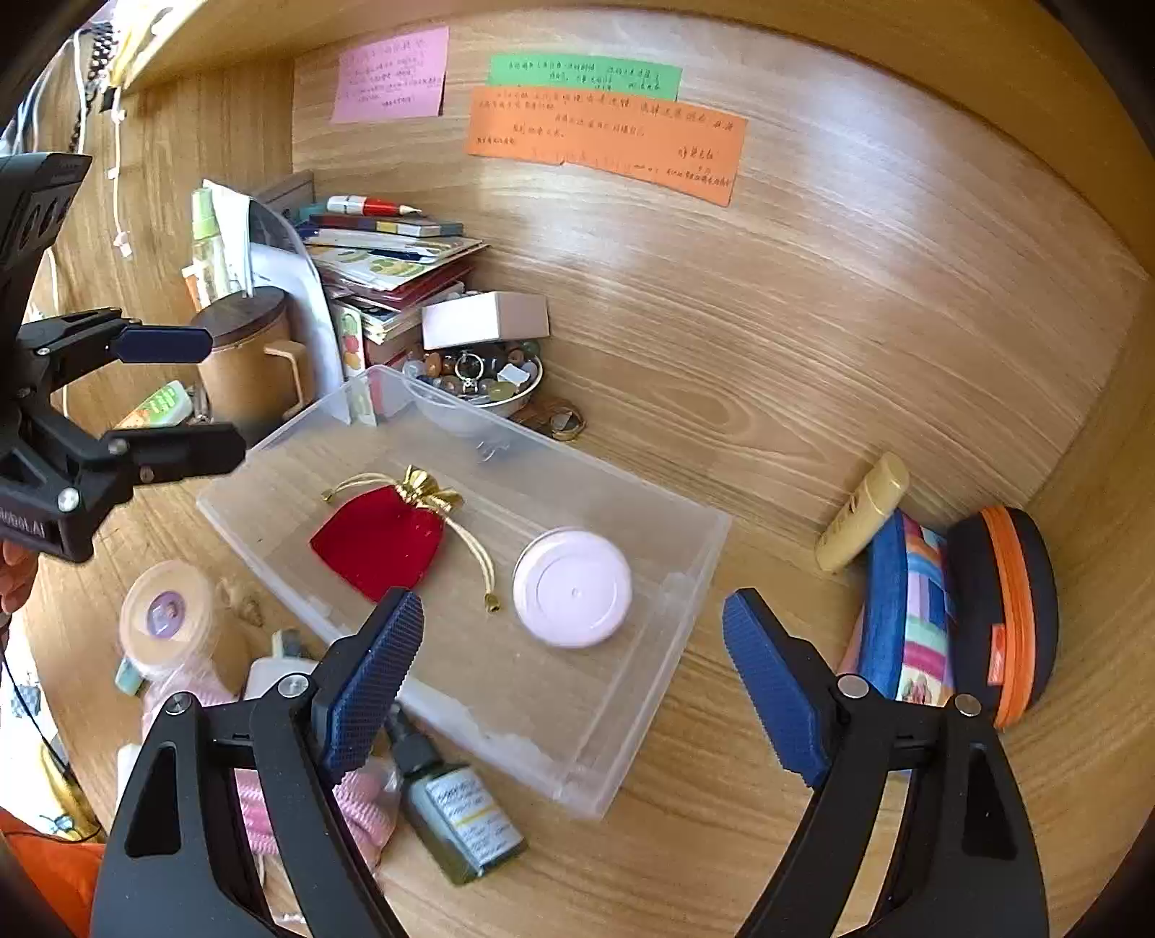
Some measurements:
**Sorting the dropper bottle @ (454, 807) and the red velvet pouch by pixel row counted from the top, largest first, which ends up first in the list: the red velvet pouch or the dropper bottle @ (454, 807)?**
the dropper bottle

**Were both items moved onto the same ray from the camera without changing their distances, which would be the occluded one, the red velvet pouch or the dropper bottle @ (454, 807)?**
the red velvet pouch

**Dragging both straight at the camera, does the dropper bottle @ (454, 807) reach it before the red velvet pouch?**
yes

**In a NumPy image array indexed as img[row, col] with row 0 at the top, is the row index of the red velvet pouch smaller than that of the dropper bottle @ (454, 807)?**
yes

